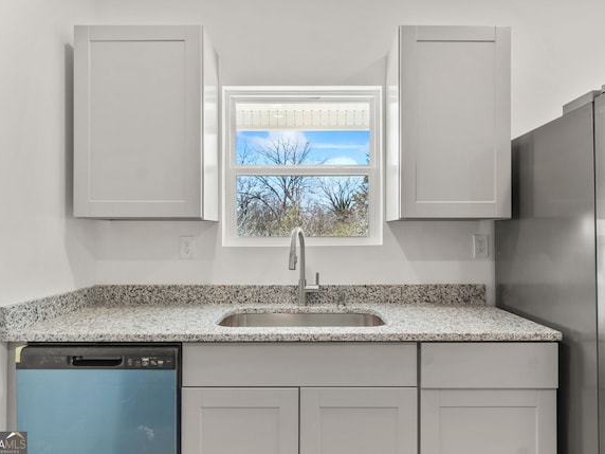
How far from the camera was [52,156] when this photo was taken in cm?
185

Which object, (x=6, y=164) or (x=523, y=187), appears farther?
(x=523, y=187)

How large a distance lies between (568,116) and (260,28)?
1.49m

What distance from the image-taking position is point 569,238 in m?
1.57

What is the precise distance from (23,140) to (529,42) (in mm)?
2378

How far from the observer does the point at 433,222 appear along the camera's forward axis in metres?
2.25

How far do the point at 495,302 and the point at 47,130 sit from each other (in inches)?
87.5

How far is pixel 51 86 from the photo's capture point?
1.84m

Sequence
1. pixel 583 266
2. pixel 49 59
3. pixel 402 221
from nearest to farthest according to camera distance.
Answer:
pixel 583 266
pixel 49 59
pixel 402 221

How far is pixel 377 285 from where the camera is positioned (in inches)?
88.7

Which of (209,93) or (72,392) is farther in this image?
(209,93)

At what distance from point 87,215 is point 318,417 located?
50.2 inches

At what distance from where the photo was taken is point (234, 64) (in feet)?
7.42

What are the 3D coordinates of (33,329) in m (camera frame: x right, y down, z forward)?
(-0.99, 0.38, 1.61)

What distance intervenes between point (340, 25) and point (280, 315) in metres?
1.50

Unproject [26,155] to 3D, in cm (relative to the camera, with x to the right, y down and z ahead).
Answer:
(-106, -28, 168)

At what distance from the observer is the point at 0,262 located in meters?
1.54

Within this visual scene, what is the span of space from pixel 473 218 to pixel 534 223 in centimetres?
24

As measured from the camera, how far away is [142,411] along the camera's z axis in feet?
5.08

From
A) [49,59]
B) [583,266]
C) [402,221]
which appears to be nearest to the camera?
[583,266]

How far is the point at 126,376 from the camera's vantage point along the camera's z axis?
5.09 feet

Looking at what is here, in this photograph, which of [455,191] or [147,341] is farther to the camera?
[455,191]

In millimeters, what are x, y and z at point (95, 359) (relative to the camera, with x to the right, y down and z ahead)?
(-735, 470, 1561)
